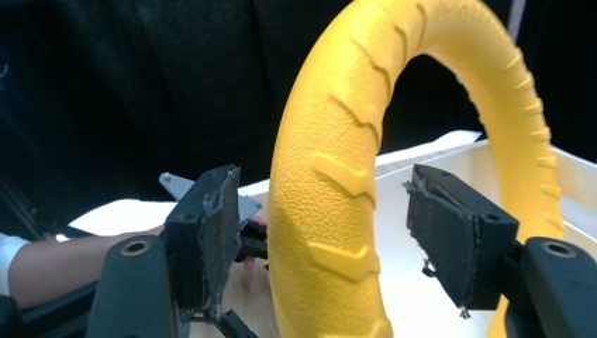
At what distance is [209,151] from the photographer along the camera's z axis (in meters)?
1.272

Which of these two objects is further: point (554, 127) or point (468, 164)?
point (554, 127)

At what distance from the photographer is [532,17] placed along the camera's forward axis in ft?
3.644

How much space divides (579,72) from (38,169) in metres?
2.066

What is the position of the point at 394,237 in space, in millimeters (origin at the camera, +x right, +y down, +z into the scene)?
(95, 67, 300)

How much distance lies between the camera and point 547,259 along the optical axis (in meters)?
0.062

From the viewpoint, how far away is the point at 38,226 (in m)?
1.226

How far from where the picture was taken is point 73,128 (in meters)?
1.162

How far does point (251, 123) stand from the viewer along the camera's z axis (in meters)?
1.264

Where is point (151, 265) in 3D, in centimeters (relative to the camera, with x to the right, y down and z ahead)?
(-3.0, 2.0, 6.2)

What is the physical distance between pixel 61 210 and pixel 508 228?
5.453 ft

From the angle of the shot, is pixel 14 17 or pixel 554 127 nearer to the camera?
pixel 14 17

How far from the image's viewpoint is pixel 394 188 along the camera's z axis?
276 millimetres

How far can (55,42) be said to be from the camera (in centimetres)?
99.0

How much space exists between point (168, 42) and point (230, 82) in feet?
0.801

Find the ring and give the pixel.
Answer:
[331, 211]

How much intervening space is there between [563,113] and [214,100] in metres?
1.334

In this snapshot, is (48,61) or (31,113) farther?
(31,113)
